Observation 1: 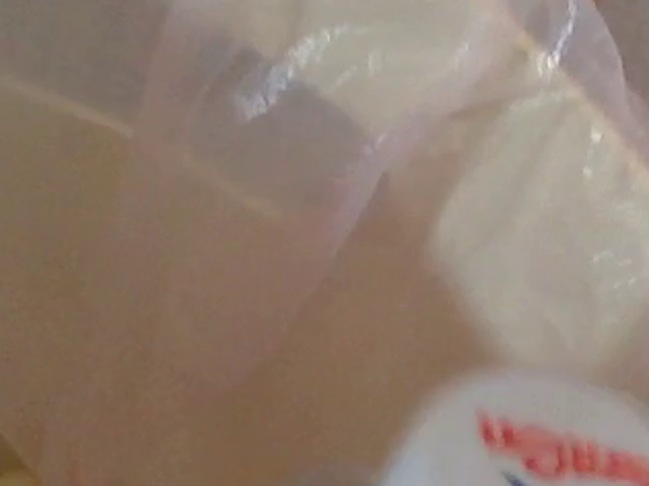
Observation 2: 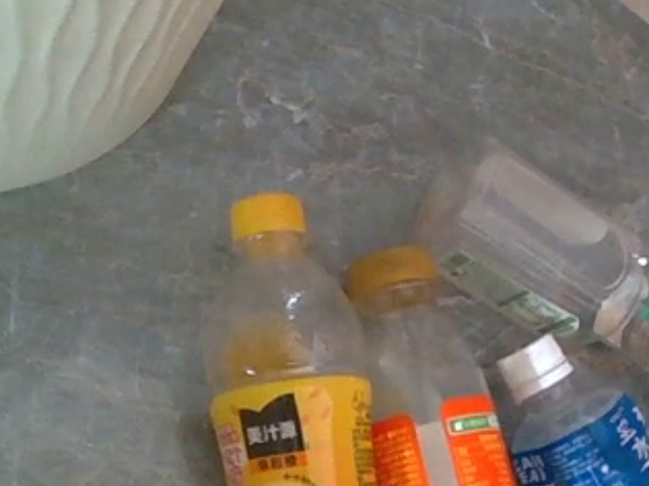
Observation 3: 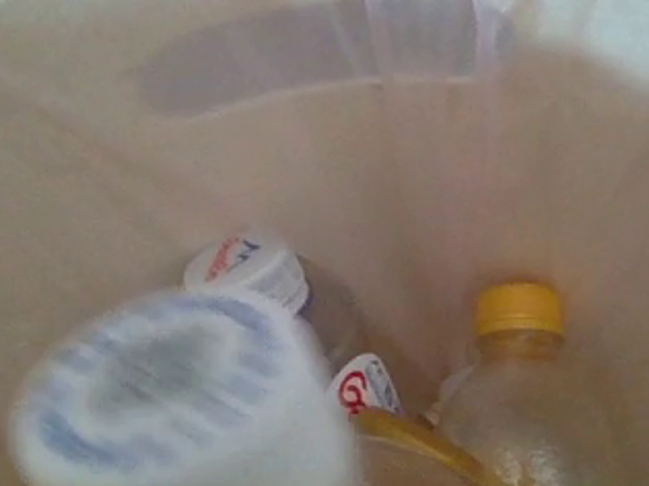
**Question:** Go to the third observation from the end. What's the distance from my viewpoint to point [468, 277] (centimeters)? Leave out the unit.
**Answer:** 11.9

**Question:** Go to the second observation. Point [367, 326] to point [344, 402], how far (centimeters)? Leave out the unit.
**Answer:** 5.1

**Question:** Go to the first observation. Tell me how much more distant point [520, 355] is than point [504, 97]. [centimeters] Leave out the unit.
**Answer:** 2.1

